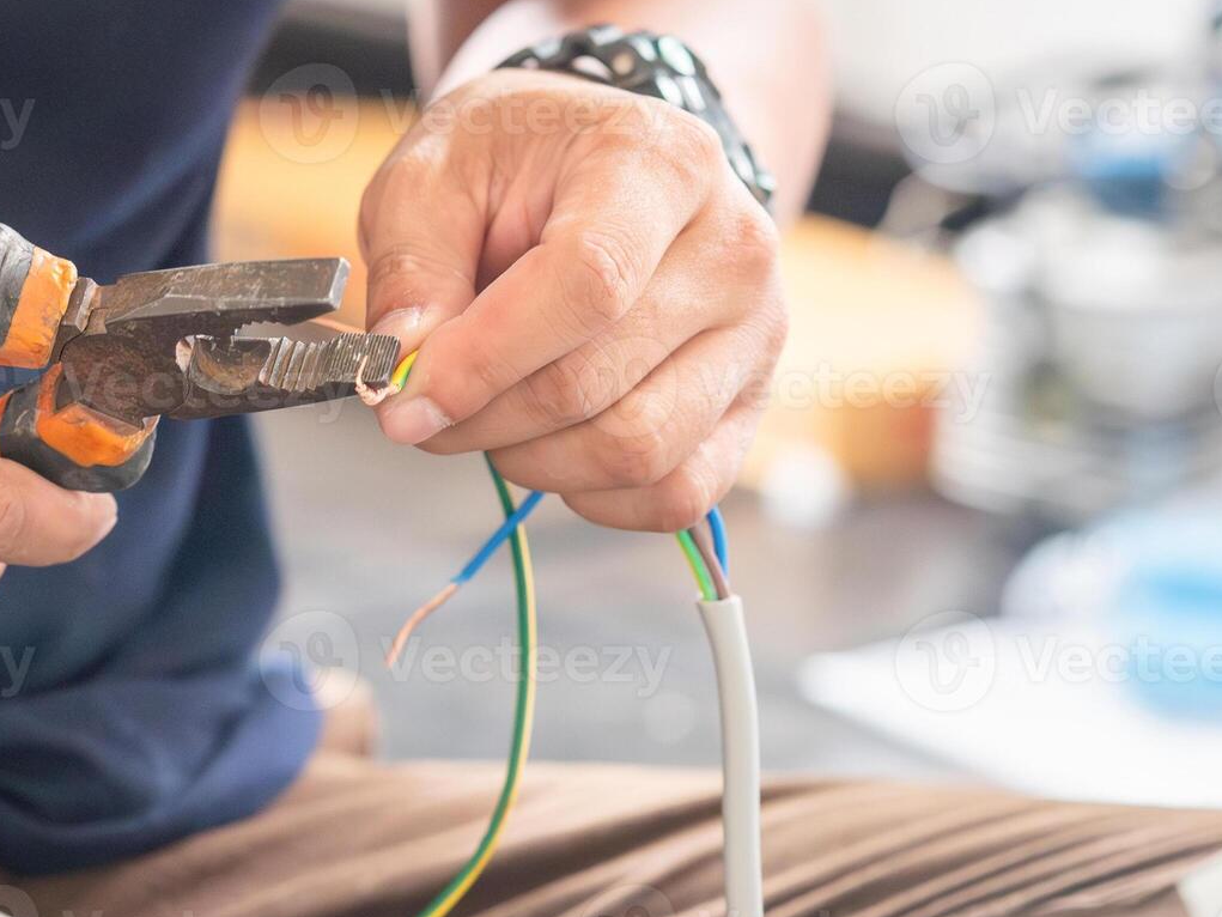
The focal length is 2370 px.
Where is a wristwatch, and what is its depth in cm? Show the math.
Location: (655, 82)
Endpoints: (549, 40), (774, 181)
Size in the image = √((774 − 549)² + (181 − 40)²) = 266 px
True size ≈ 6.1 cm
Depth = focal length × true size / size in the image = 2370 × 6.1 / 266 = 54.3 cm
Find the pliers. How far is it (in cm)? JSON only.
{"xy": [95, 338], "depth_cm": 46.3}
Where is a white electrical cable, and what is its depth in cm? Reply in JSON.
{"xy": [737, 801], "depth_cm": 50.6}
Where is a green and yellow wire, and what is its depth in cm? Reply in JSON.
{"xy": [502, 802], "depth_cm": 53.4}
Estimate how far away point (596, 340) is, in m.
0.478
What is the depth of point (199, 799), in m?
0.574
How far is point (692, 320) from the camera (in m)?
0.493
